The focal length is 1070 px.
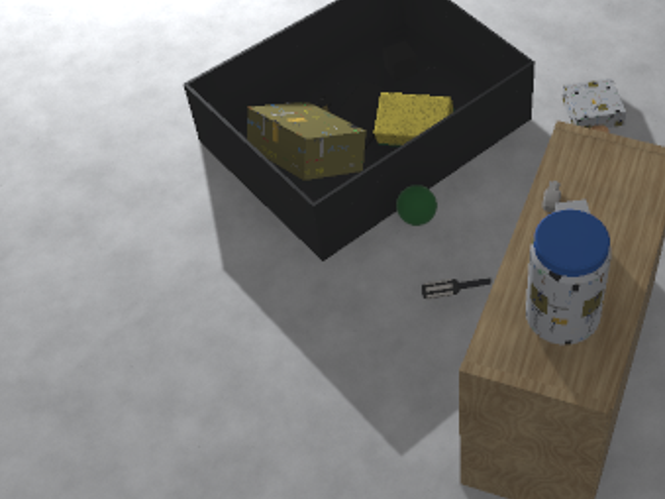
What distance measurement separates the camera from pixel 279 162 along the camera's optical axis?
59.32 inches

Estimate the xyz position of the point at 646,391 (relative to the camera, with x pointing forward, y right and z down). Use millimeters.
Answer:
(1317, 392, 181)

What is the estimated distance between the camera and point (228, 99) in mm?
1621

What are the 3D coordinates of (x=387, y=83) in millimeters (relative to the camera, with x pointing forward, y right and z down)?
(1683, 85, -260)

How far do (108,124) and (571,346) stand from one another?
889 mm

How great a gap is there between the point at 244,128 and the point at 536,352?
2.393 feet

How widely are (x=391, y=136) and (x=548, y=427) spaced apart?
23.93 inches

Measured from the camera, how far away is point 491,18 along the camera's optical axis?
175.8cm

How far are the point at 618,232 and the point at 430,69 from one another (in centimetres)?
62.8

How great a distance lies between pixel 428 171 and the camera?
1.520m

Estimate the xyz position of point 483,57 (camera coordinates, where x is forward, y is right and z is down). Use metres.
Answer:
(1.620, 0.229, -0.293)

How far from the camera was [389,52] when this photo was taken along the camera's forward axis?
166.9 centimetres

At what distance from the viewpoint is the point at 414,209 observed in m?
1.470

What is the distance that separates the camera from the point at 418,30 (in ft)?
5.703

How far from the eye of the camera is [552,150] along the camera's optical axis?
1229mm

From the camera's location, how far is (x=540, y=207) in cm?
118.0
